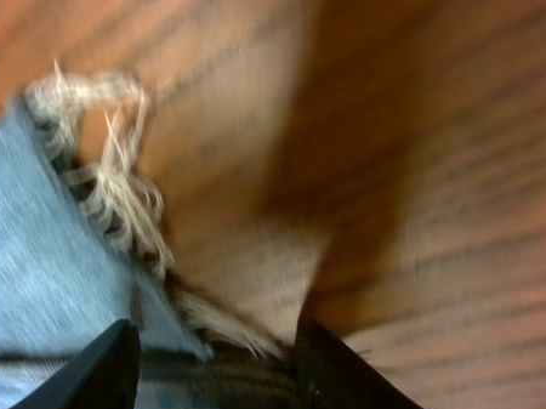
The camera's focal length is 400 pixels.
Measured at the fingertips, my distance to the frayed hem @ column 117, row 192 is 1.7 in.
